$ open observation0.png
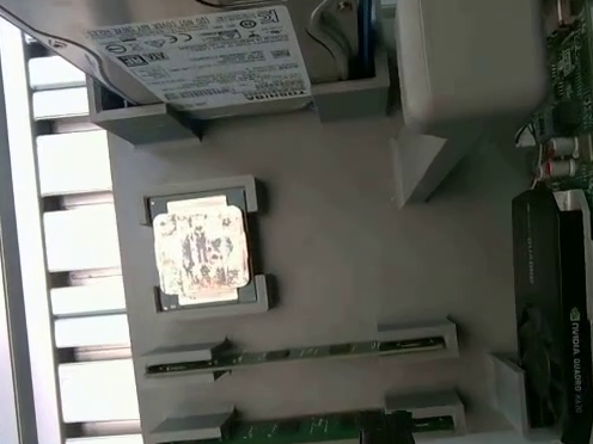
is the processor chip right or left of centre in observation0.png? Left
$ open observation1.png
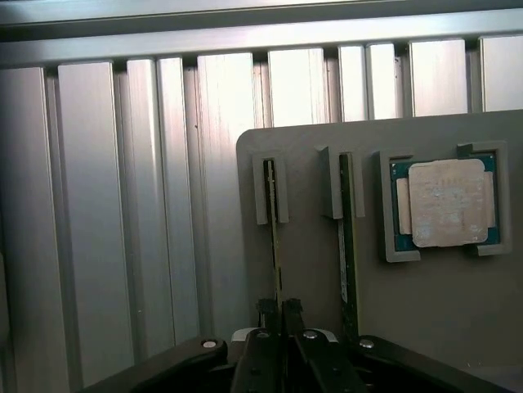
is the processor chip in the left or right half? Right
